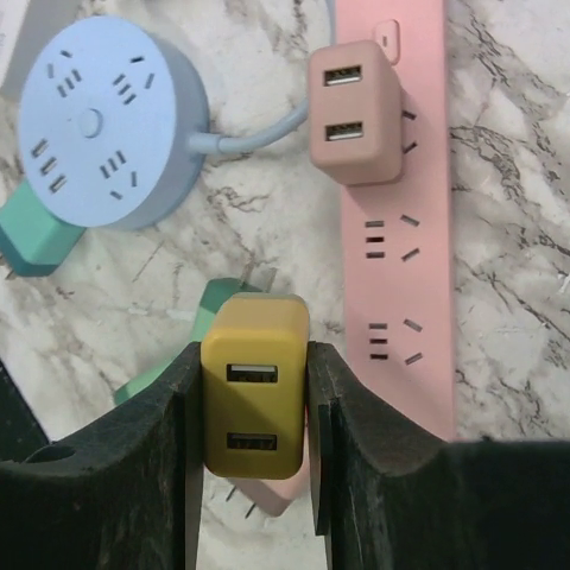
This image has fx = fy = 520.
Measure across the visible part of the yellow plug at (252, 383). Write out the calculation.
Physical size ≈ 5.0 cm
Edge pixels: (249, 478), (256, 293)
Apparent size = √((256 − 249)² + (478 − 293)²) = 185 px
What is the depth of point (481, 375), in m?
0.224
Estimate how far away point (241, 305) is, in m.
0.143
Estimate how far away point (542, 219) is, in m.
0.211
